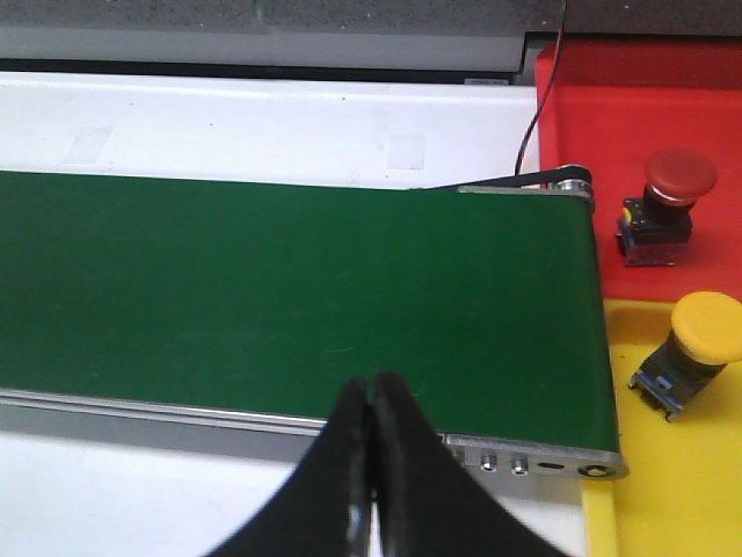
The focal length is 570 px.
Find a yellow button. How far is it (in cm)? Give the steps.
Position in the image: (707, 318)
Edges: (706, 291), (706, 363)
Apparent size = 363 - 291 = 72 px
Physical size: about 3.6 cm
Distance from the camera = focal length * physical size / apparent size = 570 * 3.6 / 72 = 28.5 cm
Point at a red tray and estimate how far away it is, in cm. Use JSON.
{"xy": [630, 99], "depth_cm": 47.9}
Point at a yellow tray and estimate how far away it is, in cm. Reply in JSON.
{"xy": [676, 507], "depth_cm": 29.7}
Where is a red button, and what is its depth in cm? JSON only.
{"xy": [681, 173], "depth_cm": 32.8}
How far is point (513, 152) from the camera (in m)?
0.459
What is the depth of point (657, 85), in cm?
48.3
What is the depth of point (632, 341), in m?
0.350
